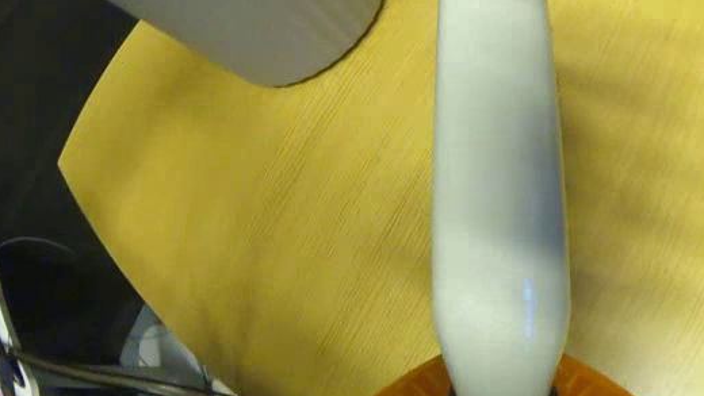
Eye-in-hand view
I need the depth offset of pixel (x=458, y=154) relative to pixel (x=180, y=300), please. Around -0.223 m, I think.
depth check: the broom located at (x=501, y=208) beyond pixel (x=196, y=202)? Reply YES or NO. NO
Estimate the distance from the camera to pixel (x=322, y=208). That's 0.260 m.
